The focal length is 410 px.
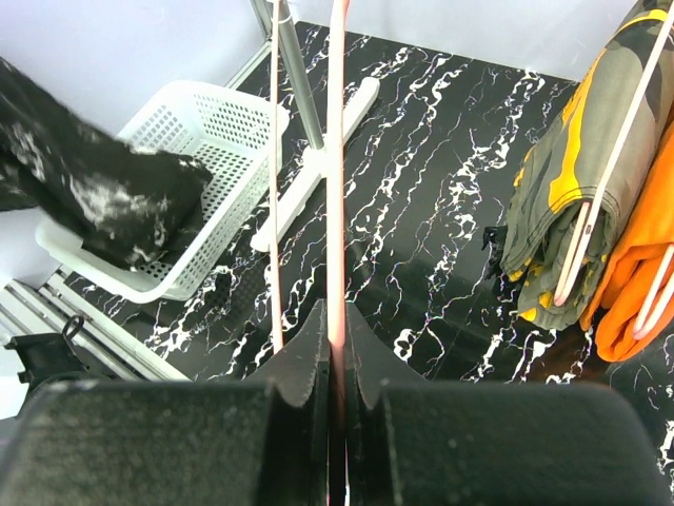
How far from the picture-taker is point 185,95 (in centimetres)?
69.0

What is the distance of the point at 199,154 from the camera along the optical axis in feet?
2.445

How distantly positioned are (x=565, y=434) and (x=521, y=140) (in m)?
0.682

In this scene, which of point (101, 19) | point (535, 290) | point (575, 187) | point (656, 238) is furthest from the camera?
point (101, 19)

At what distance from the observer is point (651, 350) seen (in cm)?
46.2

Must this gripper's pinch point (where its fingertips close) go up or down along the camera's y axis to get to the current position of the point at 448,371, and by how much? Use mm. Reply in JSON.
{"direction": "down", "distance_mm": 118}

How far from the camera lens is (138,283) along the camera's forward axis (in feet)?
2.007

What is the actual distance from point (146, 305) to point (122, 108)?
1.220ft

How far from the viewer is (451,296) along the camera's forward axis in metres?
0.537

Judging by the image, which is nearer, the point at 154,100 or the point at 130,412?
the point at 130,412

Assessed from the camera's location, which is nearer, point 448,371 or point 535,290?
point 535,290

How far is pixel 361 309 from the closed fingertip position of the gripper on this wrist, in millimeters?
408

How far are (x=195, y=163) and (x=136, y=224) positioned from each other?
0.454 ft

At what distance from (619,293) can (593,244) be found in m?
0.079

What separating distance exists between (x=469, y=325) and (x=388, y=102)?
41.9cm

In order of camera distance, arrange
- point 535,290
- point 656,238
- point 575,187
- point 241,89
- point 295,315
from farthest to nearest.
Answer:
point 241,89 → point 295,315 → point 535,290 → point 575,187 → point 656,238

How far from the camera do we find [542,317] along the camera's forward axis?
47.8 centimetres

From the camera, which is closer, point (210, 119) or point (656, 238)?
point (656, 238)

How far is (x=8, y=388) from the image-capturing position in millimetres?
403

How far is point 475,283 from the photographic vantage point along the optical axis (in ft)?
1.770

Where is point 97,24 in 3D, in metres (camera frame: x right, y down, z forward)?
(-0.386, -0.368, 0.645)

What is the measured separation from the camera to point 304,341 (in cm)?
10.3

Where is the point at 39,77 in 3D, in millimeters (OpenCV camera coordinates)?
(-453, -270, 612)

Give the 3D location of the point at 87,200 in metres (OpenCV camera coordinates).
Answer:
(-0.321, -0.072, 0.518)

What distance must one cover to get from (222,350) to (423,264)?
30.0cm

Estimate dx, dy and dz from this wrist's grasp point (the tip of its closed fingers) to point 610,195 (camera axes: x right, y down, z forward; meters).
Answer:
(0.192, -0.063, 0.139)

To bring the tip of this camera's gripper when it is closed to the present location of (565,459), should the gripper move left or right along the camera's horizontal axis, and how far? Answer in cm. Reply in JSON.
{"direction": "right", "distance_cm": 1.8}
